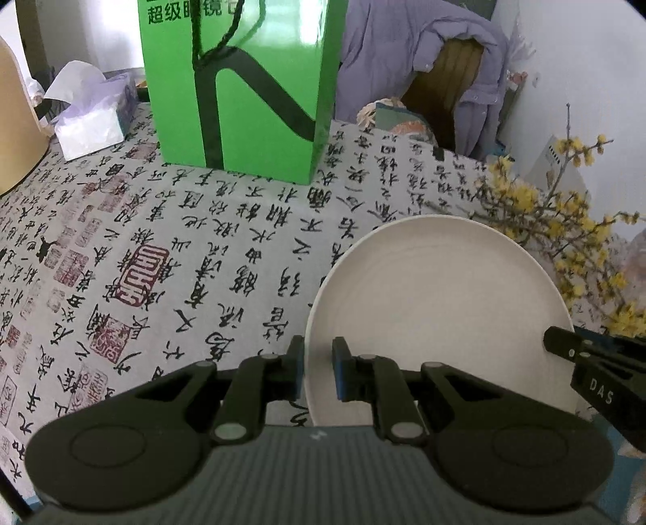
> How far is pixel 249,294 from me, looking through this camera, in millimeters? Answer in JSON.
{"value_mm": 230}
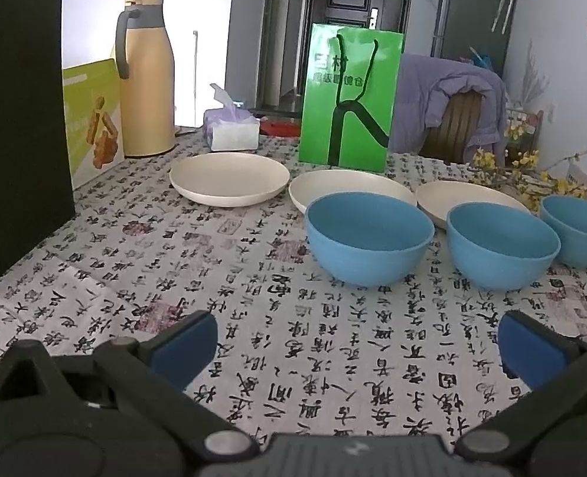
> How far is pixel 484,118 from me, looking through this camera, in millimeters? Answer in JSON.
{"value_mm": 1380}
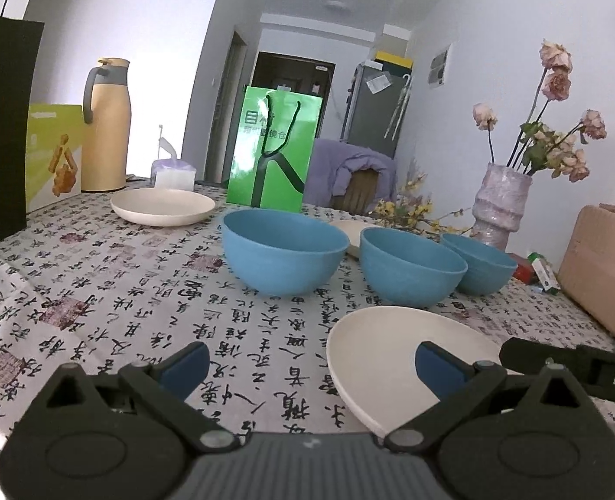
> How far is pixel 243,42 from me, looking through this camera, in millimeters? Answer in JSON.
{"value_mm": 3697}
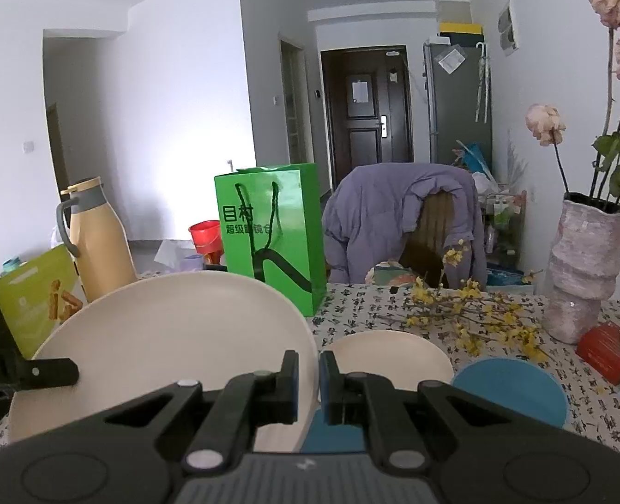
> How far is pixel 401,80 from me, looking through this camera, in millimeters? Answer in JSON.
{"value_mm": 4383}
